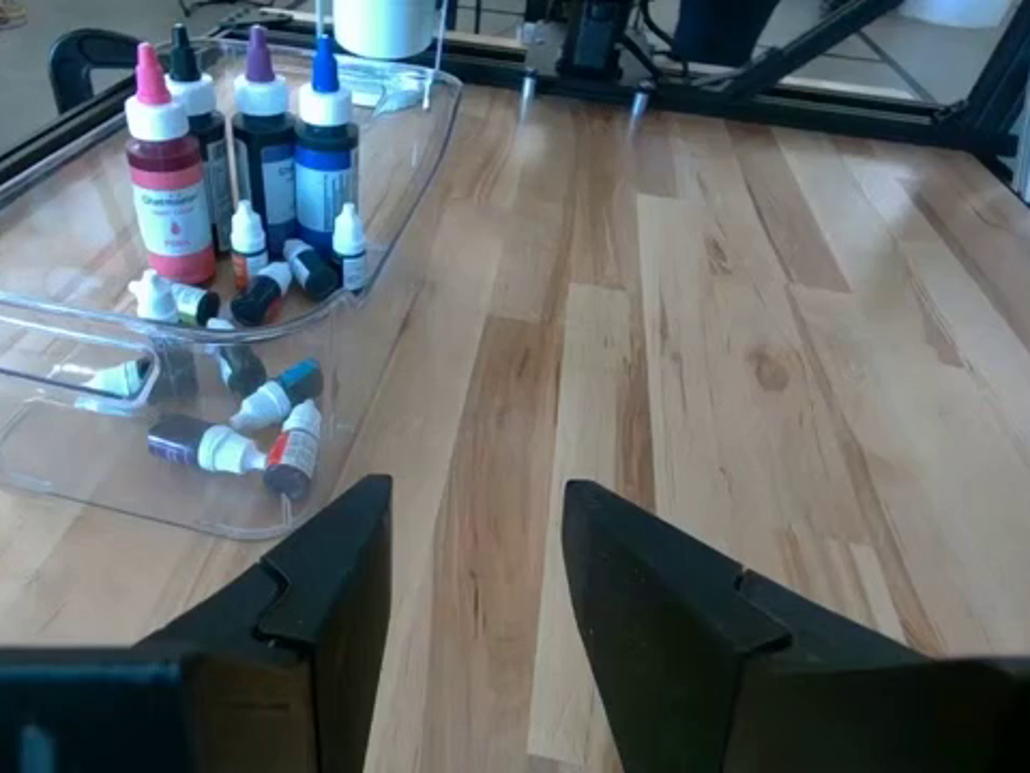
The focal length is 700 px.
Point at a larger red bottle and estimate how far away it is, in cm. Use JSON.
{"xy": [162, 149], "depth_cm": 33.1}
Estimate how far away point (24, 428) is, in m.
0.30
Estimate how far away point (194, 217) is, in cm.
35.8
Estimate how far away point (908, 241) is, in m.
0.50
